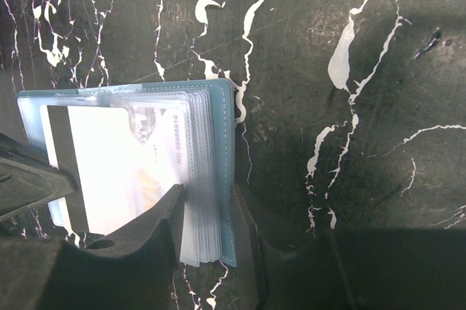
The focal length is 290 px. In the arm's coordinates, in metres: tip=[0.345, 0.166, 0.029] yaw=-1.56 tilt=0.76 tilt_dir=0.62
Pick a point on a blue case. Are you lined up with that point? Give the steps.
Blue case: pixel (226, 123)
Spot straight below the gripper: (209, 189)
Offset right in the image: about 0.006 m
Offset up in the image: about 0.034 m
Image right, in the arm's axes = (cos(yaw), sin(yaw)) = (cos(-1.56), sin(-1.56)) = (0.011, -1.000)
Image up, in the arm's axes = (-sin(yaw), cos(yaw)) = (1.000, 0.011)
Move = offset right * image right + offset up * image up = 0.006 * (0.011, -1.000) + 0.034 * (1.000, 0.011) = (0.034, -0.006) m
New position = tip + move = (0.345, 0.166) + (0.034, -0.006) = (0.379, 0.160) m
Length of the move = sqrt(0.034^2 + (-0.006)^2) = 0.035 m
Lined up (within 0.02 m)? 0.035 >= 0.02, so no
